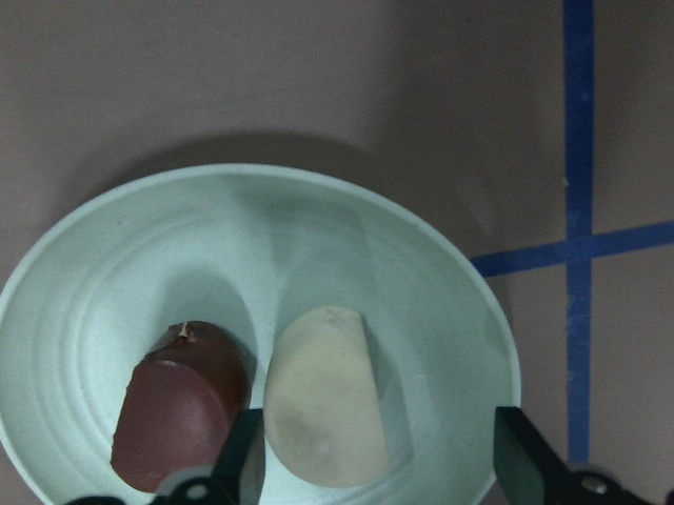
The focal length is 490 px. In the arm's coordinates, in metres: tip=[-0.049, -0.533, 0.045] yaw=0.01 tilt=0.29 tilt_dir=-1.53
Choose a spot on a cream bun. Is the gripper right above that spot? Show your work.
Cream bun: pixel (321, 411)
Going straight down, the gripper lands at: (375, 407)
Error right in the picture ≈ -0.018 m
Error up in the picture ≈ 0.002 m
Picture right, in the arm's axes = (cos(yaw), sin(yaw)) = (cos(0.01), sin(0.01)) = (1.000, 0.010)
Picture up, in the arm's axes = (-sin(yaw), cos(yaw)) = (-0.010, 1.000)
Move = error right · picture right + error up · picture up = -0.018 · (1.000, 0.010) + 0.002 · (-0.010, 1.000) = (-0.018, 0.002) m
Target = tip + move = (-0.049, -0.533) + (-0.018, 0.002) = (-0.067, -0.531) m
Length of the move = √((-0.018)² + 0.002²) = 0.018 m
Lined up (within 0.02 m)? 0.018 < 0.02, so yes
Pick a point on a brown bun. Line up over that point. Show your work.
Brown bun: pixel (180, 422)
Going straight down, the gripper lands at: (375, 407)
Error right in the picture ≈ -0.066 m
Error up in the picture ≈ 0.000 m
Picture right, in the arm's axes = (cos(yaw), sin(yaw)) = (cos(0.01), sin(0.01)) = (1.000, 0.010)
Picture up, in the arm's axes = (-sin(yaw), cos(yaw)) = (-0.010, 1.000)
Move = error right · picture right + error up · picture up = -0.066 · (1.000, 0.010) + 0.000 · (-0.010, 1.000) = (-0.066, -0.001) m
Target = tip + move = (-0.049, -0.533) + (-0.066, -0.001) = (-0.115, -0.534) m
Length of the move = √((-0.066)² + (-0.001)²) = 0.066 m
Lined up to begin with (within 0.02 m)? 0.066 ≥ 0.02, so no
